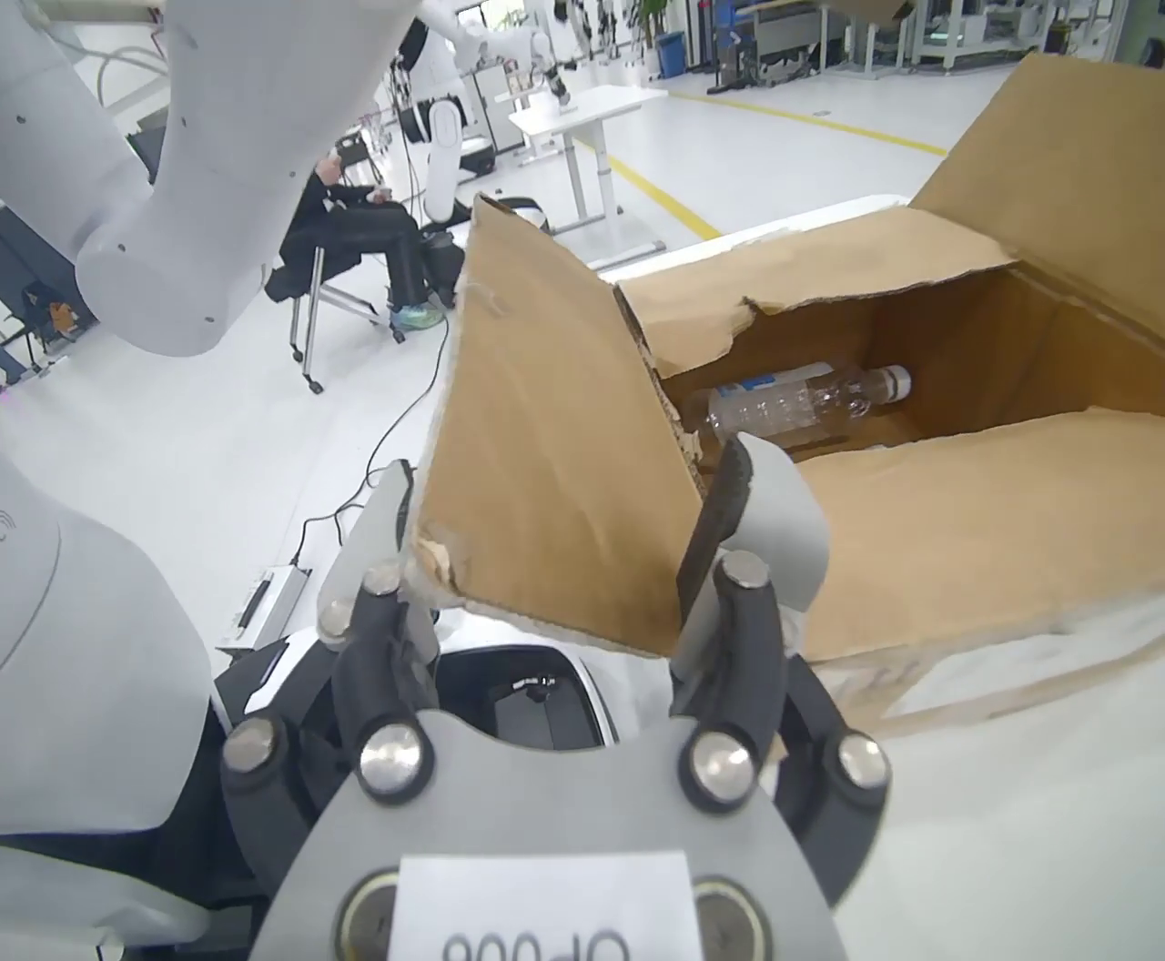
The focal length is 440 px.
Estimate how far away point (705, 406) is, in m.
0.386
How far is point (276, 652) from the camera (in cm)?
72.9
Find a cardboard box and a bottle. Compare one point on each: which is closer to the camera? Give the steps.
Cardboard box: pixel (1017, 288), depth: about 23.8 cm
Bottle: pixel (803, 405), depth: about 35.3 cm
Compare the depths: 23.8 < 35.3
Answer: cardboard box
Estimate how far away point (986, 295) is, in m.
0.260
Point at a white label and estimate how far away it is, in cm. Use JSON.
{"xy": [596, 905], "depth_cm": 4.6}
